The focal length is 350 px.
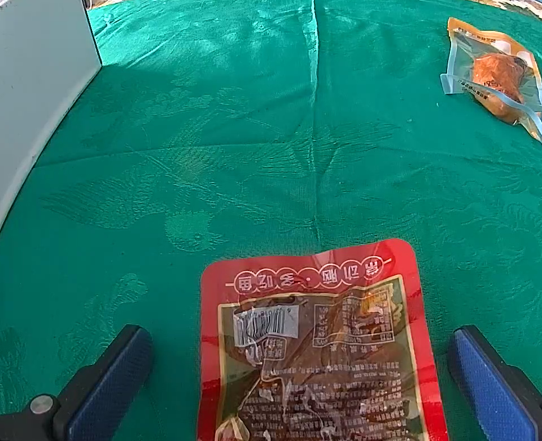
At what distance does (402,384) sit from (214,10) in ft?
1.118

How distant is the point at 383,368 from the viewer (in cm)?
9.4

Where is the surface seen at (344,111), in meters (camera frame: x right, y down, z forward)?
(0.039, -0.059, 0.177)

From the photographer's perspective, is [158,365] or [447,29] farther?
[447,29]

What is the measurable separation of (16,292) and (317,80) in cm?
19.9

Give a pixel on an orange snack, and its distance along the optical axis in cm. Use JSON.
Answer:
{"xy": [500, 78], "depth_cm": 17.6}

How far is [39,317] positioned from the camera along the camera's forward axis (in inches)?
4.57

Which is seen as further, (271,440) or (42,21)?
(42,21)

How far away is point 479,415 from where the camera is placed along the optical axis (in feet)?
0.241

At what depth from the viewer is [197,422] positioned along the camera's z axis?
0.302ft

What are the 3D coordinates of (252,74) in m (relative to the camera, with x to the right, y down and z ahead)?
(-0.013, -0.092, 0.207)

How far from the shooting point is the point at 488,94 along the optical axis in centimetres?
16.8

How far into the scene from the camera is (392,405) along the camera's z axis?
0.086 meters

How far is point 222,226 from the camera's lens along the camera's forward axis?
0.137 m

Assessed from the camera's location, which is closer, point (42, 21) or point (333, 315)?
point (333, 315)

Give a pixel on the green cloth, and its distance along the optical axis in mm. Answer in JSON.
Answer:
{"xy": [237, 134], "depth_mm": 170}

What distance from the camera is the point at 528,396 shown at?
58 millimetres

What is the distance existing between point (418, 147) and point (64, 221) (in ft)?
0.576

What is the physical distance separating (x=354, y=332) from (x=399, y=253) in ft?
0.119
